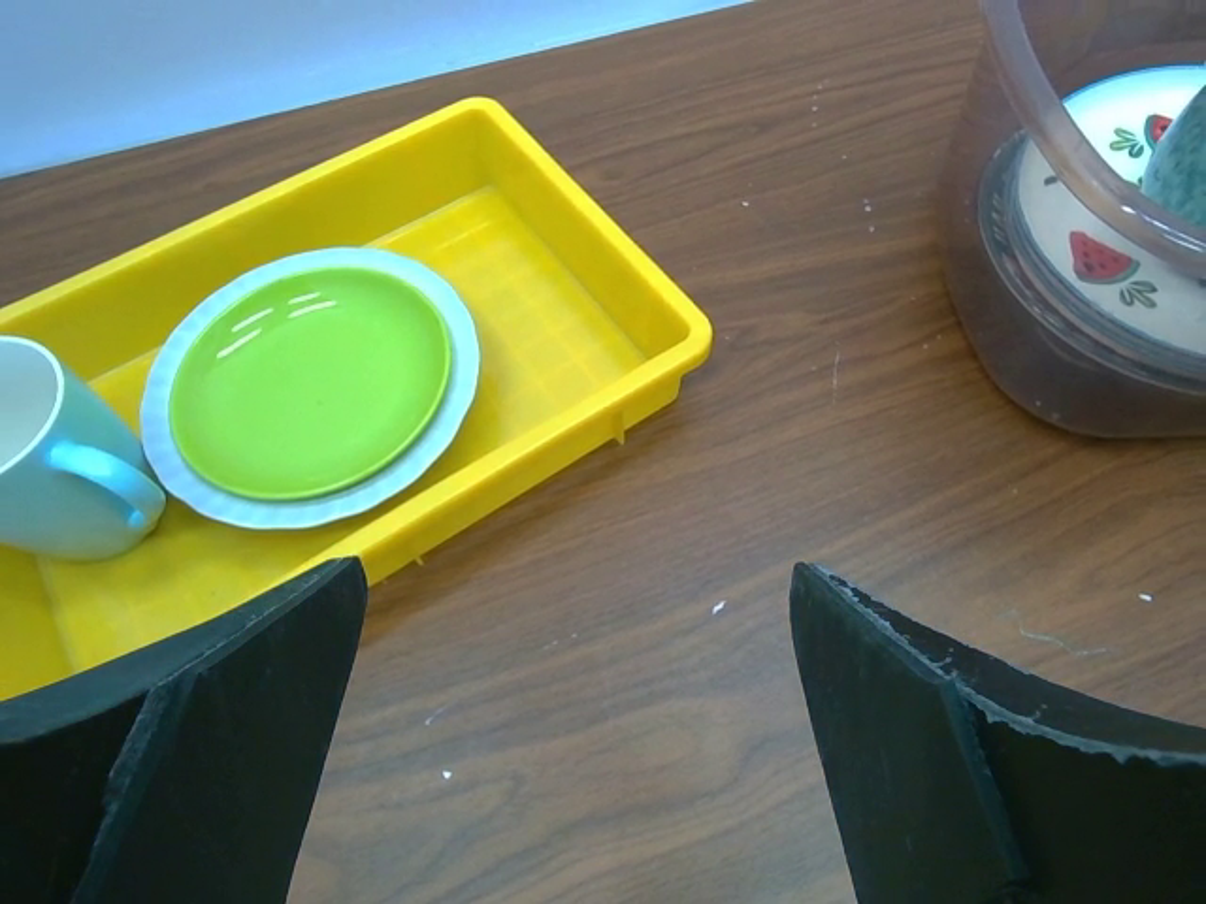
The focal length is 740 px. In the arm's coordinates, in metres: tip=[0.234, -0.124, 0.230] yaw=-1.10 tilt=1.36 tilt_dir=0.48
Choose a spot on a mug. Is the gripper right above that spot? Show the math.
Mug: at (81, 498)
Going straight down, the gripper lands at: (617, 745)
Gap right in the picture ~ -0.239 m
Gap up in the picture ~ 0.097 m
Picture right, in the arm's axes = (cos(yaw), sin(yaw)) = (cos(-1.10), sin(-1.10)) = (0.454, -0.891)
Picture up, in the arm's axes = (-sin(yaw), cos(yaw)) = (0.891, 0.454)
Move = gap right * picture right + gap up * picture up = -0.239 * (0.454, -0.891) + 0.097 * (0.891, 0.454) = (-0.022, 0.257) m
New position = tip + move = (0.234, -0.124) + (-0.022, 0.257) = (0.212, 0.133) m
Length of the move = sqrt((-0.022)**2 + 0.257**2) = 0.258 m
Lined up (within 0.02 m)? 0.258 >= 0.02, so no
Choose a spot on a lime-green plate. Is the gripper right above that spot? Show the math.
Lime-green plate: at (315, 377)
Going straight down, the gripper lands at: (617, 745)
Gap right in the picture ~ -0.162 m
Gap up in the picture ~ 0.187 m
Picture right, in the arm's axes = (cos(yaw), sin(yaw)) = (cos(-1.10), sin(-1.10)) = (0.454, -0.891)
Picture up, in the arm's axes = (-sin(yaw), cos(yaw)) = (0.891, 0.454)
Move = gap right * picture right + gap up * picture up = -0.162 * (0.454, -0.891) + 0.187 * (0.891, 0.454) = (0.093, 0.229) m
New position = tip + move = (0.234, -0.124) + (0.093, 0.229) = (0.327, 0.105) m
Length of the move = sqrt(0.093**2 + 0.229**2) = 0.247 m
Lined up (within 0.02 m)? 0.247 >= 0.02, so no
